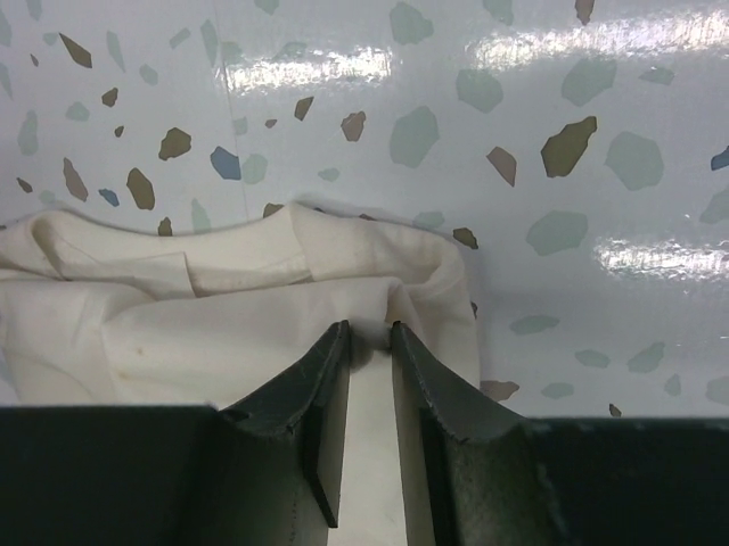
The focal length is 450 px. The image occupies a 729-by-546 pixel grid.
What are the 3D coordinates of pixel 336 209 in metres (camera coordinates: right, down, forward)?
(-0.014, -0.027, 0.173)

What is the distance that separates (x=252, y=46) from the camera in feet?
0.528

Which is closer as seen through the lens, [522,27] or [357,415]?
[522,27]

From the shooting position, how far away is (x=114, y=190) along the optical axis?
0.206 metres

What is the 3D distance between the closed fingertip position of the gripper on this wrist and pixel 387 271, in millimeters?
26

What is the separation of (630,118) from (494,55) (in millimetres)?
45

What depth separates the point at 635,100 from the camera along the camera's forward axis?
0.426 ft

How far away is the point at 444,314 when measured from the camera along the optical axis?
0.163 metres

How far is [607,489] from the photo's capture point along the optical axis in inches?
1.19

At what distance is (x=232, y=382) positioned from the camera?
0.169 m

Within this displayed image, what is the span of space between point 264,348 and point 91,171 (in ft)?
0.419

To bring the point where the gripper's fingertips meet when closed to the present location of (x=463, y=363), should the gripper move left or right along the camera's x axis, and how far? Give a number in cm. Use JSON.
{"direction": "right", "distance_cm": 3.5}

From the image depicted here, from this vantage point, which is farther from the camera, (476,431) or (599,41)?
(599,41)

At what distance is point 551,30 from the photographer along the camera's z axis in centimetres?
13.0

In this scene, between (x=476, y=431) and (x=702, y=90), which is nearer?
(x=476, y=431)

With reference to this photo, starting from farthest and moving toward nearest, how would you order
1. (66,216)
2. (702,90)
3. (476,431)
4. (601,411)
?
(66,216), (601,411), (702,90), (476,431)

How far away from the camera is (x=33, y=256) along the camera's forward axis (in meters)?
0.223

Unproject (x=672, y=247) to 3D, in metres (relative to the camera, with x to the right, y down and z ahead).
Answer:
(0.094, -0.010, 0.140)

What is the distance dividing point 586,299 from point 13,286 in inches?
10.13

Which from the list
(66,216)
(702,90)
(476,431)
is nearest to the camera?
(476,431)

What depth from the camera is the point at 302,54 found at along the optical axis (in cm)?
15.6

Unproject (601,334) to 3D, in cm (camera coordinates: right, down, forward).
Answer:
(8.1, 1.9, 15.7)

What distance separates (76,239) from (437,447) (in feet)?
0.726

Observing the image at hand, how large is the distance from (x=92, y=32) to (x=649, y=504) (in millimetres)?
232

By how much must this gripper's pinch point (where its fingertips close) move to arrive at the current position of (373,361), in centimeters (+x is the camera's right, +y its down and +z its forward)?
(0.1, 1.2, 1.4)

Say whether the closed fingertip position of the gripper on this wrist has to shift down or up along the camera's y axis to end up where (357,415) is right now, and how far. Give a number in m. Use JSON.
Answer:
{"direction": "down", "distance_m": 0.037}

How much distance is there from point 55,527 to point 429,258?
0.460 ft
